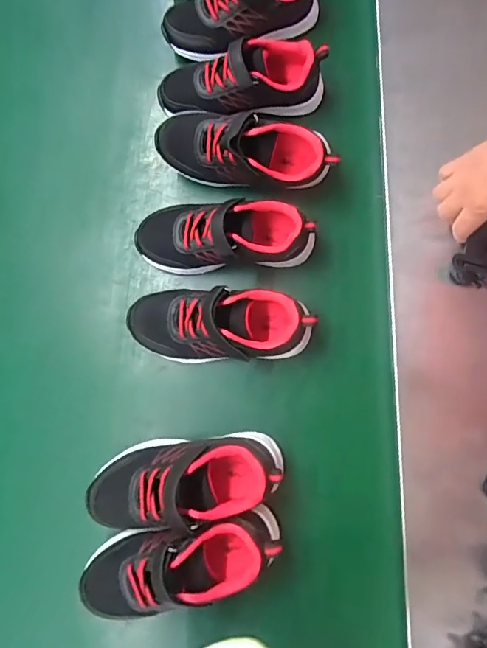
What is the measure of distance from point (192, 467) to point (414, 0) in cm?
65.7

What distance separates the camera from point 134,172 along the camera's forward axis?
0.571 metres

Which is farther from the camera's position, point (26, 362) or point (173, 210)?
point (26, 362)

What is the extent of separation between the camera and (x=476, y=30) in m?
0.585

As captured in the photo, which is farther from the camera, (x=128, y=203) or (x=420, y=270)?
(x=128, y=203)

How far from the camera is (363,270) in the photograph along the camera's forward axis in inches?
21.25

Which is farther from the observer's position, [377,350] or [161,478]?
[377,350]

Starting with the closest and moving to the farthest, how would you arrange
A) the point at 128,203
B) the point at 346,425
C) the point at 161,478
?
1. the point at 161,478
2. the point at 346,425
3. the point at 128,203

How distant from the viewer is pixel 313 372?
0.517 meters

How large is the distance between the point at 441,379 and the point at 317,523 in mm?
211

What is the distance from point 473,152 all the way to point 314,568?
458 mm

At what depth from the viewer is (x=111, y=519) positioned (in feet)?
1.607

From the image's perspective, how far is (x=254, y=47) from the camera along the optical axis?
48.3cm

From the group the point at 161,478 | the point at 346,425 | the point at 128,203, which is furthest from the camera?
the point at 128,203

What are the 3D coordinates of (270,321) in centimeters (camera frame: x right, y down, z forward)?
(3.1, -0.4, 50.6)

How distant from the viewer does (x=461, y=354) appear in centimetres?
50.6

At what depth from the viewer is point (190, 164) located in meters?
0.513

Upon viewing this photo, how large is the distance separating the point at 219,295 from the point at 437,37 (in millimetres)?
497

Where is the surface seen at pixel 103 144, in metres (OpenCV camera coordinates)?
(-0.179, -0.232, 0.579)

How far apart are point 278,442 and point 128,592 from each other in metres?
0.197

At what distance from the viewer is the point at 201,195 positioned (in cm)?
55.4

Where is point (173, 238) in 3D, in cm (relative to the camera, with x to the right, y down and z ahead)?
(-7.7, -9.6, 50.4)

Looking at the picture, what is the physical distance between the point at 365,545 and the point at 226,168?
17.41 inches
